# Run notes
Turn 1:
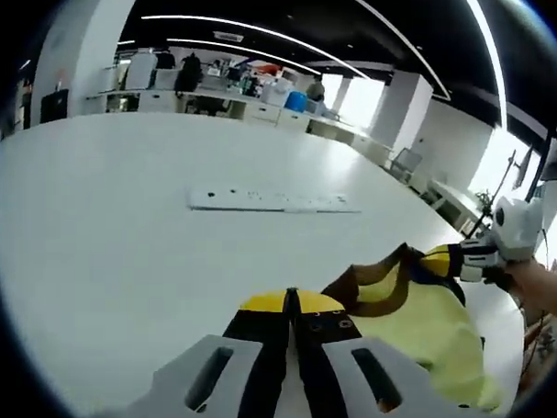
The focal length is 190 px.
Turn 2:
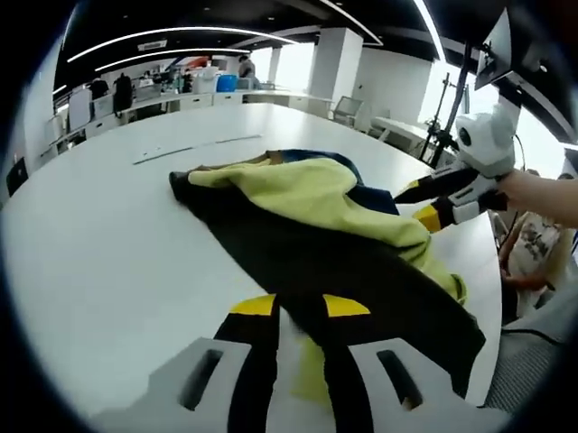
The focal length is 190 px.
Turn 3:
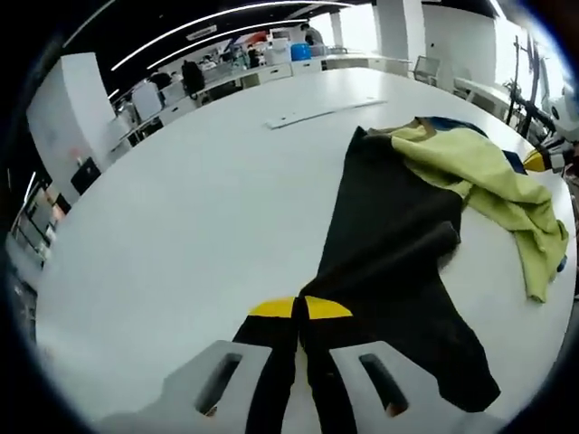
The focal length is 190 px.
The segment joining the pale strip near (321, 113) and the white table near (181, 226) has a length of 30.9 cm.
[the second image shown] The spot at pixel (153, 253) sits 13.1 cm from the camera.
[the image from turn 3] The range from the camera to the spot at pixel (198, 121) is 49.8 cm.
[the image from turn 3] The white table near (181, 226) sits 19.4 cm from the camera.
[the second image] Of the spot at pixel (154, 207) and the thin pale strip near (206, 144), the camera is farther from the thin pale strip near (206, 144).
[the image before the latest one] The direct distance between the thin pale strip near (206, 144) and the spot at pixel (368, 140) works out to 50.6 cm.
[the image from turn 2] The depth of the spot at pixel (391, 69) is 340.9 cm.
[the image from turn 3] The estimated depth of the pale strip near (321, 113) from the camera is 33.1 cm.
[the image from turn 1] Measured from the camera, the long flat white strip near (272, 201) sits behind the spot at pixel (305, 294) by 17.8 cm.
